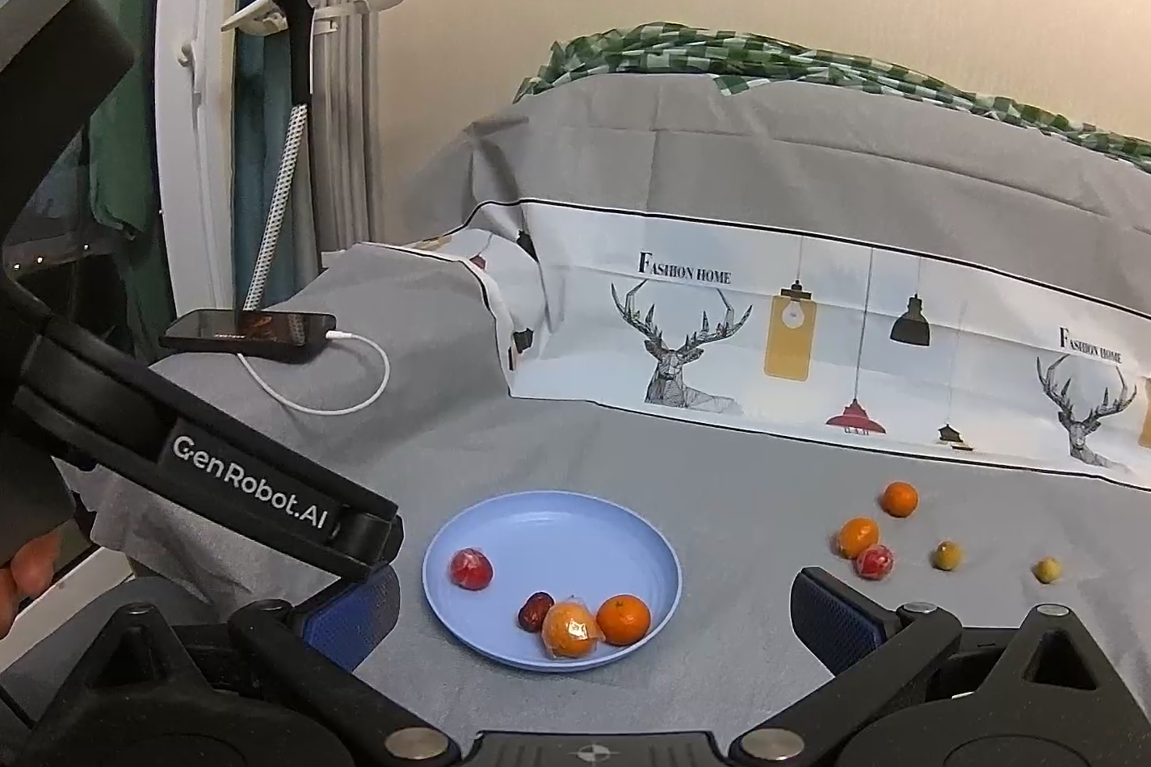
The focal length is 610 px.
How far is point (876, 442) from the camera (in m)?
0.691
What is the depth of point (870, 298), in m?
0.737
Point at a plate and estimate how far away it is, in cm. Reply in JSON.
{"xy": [554, 524], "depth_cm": 52.9}
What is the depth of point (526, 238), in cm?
82.8
